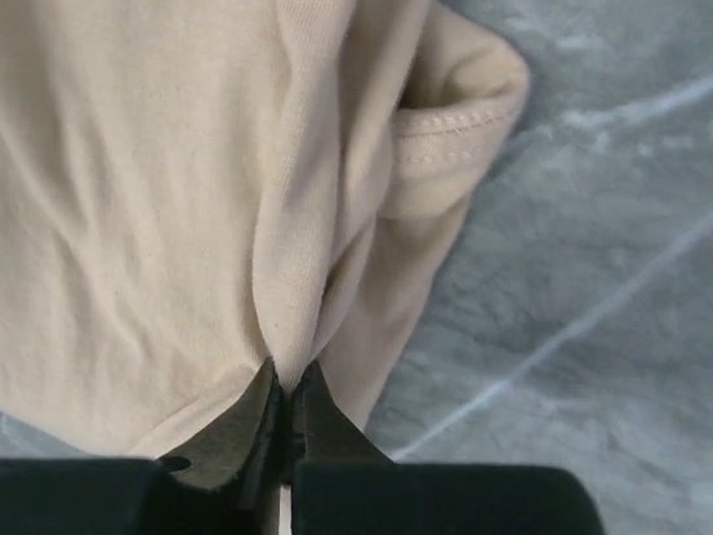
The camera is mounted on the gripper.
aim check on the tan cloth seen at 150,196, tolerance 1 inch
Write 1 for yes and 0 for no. 0
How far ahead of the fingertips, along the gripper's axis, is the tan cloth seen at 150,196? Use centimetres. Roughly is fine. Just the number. 3
